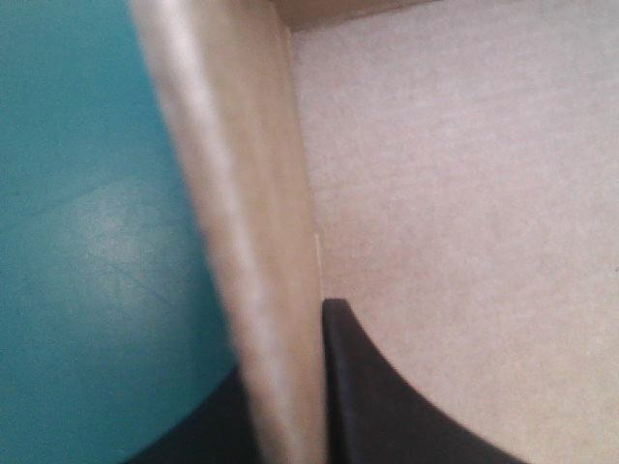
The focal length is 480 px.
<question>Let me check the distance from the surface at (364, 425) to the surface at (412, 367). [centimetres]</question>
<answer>10.0cm.</answer>
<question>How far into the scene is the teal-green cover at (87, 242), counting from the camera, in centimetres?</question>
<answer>15.2cm.</answer>
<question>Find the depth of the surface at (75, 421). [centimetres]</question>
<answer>16.8cm.</answer>
